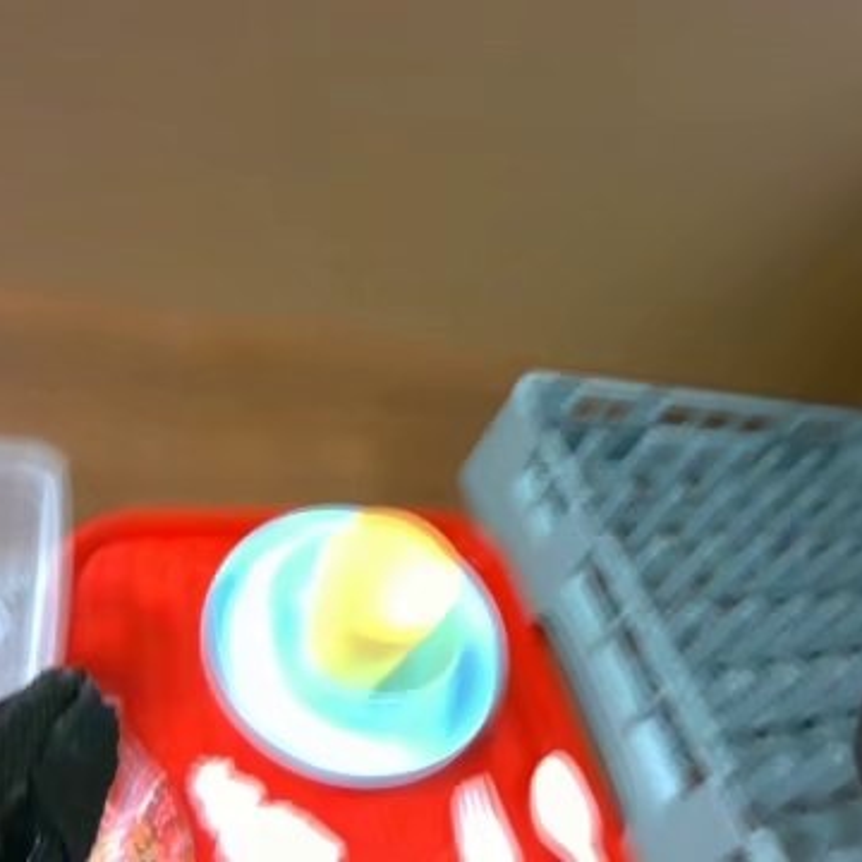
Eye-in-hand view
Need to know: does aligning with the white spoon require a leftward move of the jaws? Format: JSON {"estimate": false}
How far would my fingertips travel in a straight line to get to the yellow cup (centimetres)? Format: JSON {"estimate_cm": 33.3}
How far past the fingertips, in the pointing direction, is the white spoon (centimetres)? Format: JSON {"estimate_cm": 23.5}
